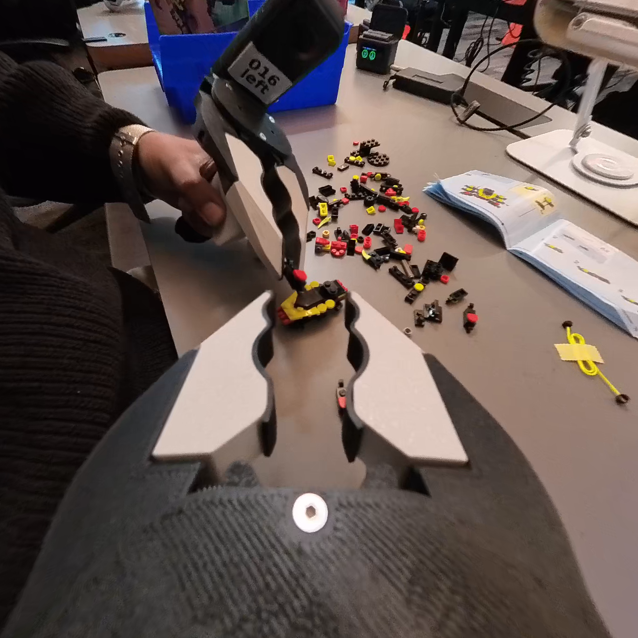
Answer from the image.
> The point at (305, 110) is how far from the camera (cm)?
49.2 centimeters.
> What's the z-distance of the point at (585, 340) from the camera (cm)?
25.1 centimeters.
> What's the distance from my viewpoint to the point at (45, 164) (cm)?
23.5 centimeters.
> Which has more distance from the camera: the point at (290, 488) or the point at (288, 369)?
The point at (288, 369).
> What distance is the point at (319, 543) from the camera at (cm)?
4.6 centimeters.
